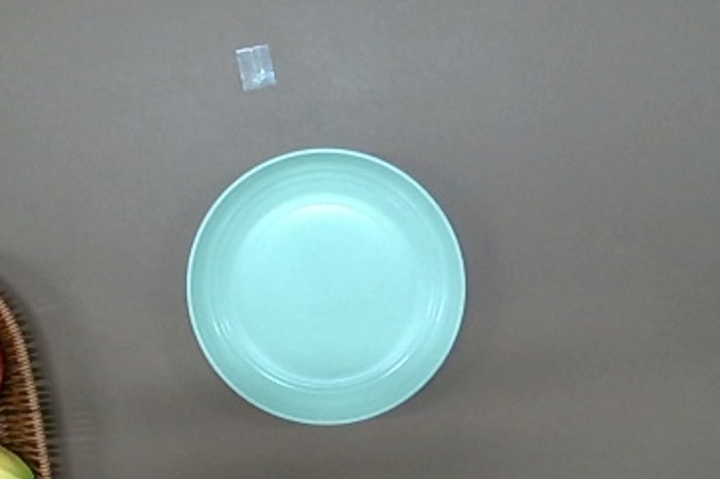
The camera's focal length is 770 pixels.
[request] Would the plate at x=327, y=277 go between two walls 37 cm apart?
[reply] Yes
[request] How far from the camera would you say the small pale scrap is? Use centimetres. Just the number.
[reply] 56.1
